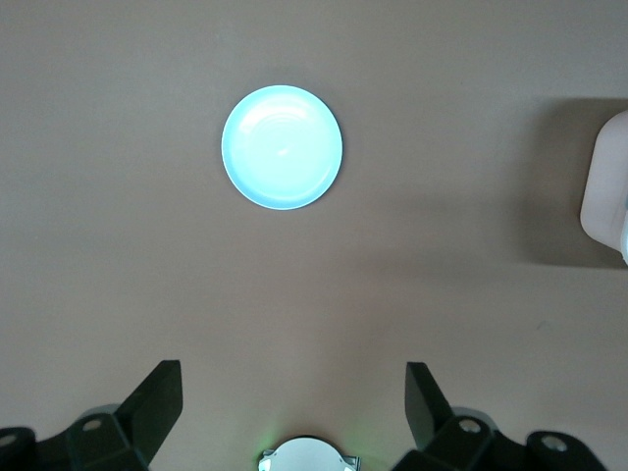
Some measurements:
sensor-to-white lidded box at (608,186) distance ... 20 in.
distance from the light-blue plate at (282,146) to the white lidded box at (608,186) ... 18 in.
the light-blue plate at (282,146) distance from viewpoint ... 23 in.
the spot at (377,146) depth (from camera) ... 23 in.
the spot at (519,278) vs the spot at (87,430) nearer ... The spot at (87,430).
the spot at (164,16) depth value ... 22 in.
